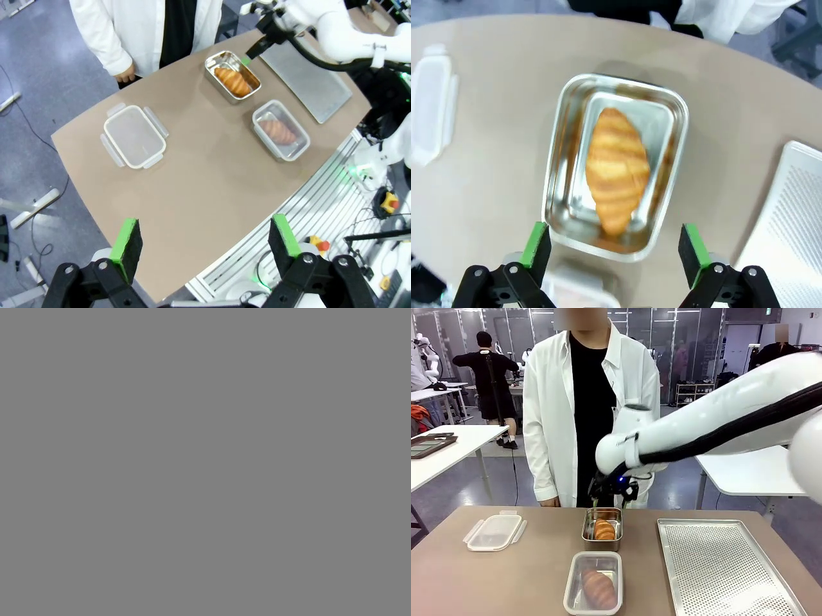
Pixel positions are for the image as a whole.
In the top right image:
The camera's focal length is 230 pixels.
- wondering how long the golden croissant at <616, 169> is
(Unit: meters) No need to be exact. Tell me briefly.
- The longest visible dimension of the golden croissant at <616, 169> is 0.13 metres.
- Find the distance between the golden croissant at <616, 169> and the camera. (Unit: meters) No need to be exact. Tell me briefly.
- Relative to the camera, the golden croissant at <616, 169> sits at a depth of 0.23 metres.
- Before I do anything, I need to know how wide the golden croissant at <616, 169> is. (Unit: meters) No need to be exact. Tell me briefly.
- Measured across, the golden croissant at <616, 169> comes to 0.07 metres.
